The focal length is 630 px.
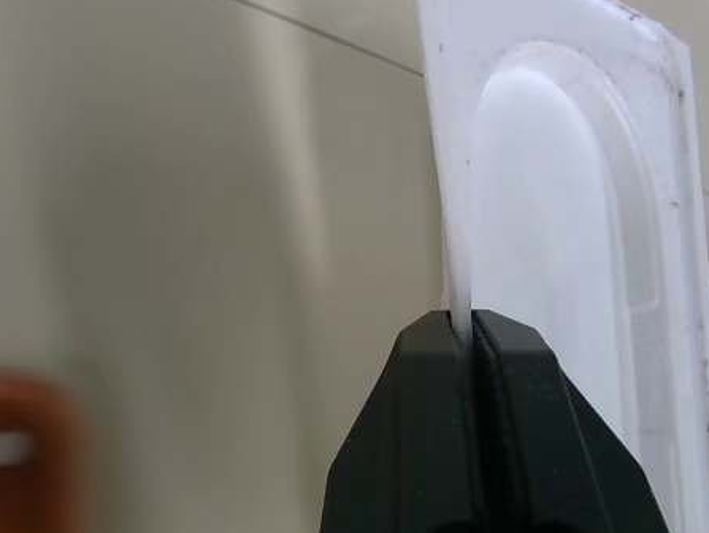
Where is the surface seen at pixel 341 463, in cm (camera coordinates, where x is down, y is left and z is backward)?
(2.1, 0.1, -6.5)

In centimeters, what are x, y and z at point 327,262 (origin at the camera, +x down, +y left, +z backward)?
(-0.1, 0.8, -18.7)

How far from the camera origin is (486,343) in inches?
3.15

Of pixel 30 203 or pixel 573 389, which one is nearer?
pixel 573 389

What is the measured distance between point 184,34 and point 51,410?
0.113 metres

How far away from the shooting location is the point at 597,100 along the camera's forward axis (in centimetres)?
15.2

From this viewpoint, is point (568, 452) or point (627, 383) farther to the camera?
point (627, 383)

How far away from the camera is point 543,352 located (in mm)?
76

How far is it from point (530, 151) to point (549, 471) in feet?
0.315

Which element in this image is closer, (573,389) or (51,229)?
(573,389)

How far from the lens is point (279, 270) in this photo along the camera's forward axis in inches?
7.01

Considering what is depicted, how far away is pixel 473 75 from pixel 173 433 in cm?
10.6

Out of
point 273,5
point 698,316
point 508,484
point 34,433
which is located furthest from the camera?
point 273,5

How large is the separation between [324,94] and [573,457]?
0.167 m

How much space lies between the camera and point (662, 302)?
15.2 cm

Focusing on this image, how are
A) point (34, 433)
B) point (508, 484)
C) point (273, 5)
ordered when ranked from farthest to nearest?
point (273, 5), point (34, 433), point (508, 484)

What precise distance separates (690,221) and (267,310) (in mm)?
120

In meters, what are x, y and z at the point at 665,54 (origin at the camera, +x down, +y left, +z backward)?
(-0.059, -0.086, -0.166)

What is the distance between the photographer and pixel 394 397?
0.072 m

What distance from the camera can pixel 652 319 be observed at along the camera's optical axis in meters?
0.152

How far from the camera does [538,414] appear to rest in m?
0.067

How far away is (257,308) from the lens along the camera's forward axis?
171 mm

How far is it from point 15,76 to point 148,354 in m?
0.074
